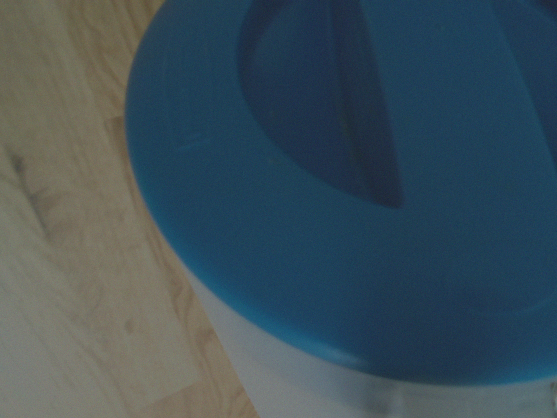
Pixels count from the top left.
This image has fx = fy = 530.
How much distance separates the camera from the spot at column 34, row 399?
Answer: approximately 44.1 centimetres
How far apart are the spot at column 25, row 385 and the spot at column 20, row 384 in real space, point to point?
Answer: approximately 0.4 centimetres
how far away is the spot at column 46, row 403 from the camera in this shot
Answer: approximately 44.8 centimetres
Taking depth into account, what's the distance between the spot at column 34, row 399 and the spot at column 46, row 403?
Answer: approximately 1.2 centimetres
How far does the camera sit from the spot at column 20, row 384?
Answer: approximately 43.1 centimetres
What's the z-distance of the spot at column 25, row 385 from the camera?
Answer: approximately 43.2 centimetres
